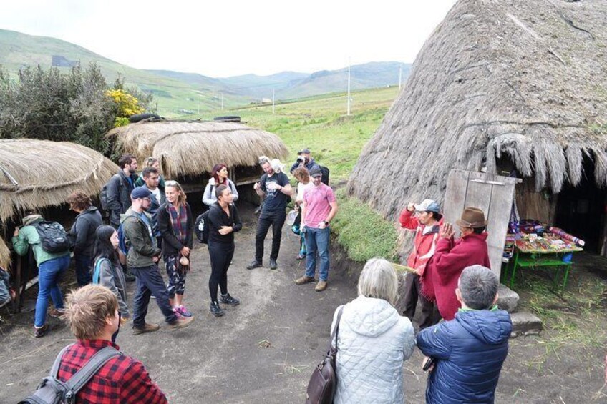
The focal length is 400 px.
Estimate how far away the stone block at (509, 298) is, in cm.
527.0
